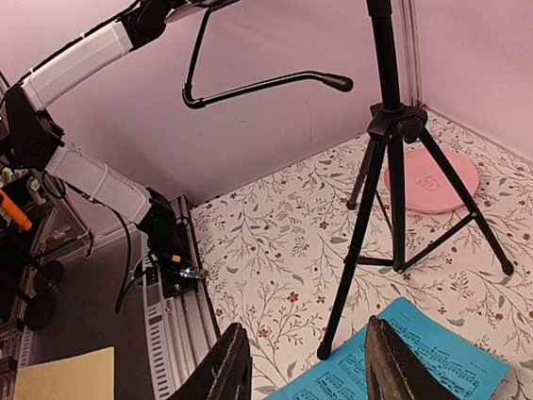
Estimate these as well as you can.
> Someone faces the lens and wants the blue sheet music @ (473, 374). Starting from the leg @ (378, 154), which way should they reach, their right or left?
left
> Would a block dropped immediately to the image-right of the leg @ (378, 154) crowd the space between the leg @ (378, 154) and the blue sheet music @ (473, 374)?
yes
> If each object's y is its pixel distance from the top edge of the image, which is nearer zero, the leg @ (378, 154) or the blue sheet music @ (473, 374)?
the leg
